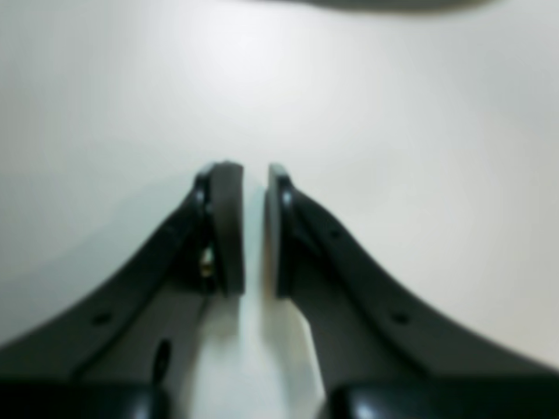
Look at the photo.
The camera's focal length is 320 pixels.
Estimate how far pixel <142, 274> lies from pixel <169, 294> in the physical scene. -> 0.8 centimetres
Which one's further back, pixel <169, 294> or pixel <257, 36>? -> pixel <257, 36>
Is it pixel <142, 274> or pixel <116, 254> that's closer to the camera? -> pixel <142, 274>
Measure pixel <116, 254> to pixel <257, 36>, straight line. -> 10.5 centimetres
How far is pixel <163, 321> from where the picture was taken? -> 6.8 centimetres
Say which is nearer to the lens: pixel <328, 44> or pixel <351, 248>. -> pixel <351, 248>
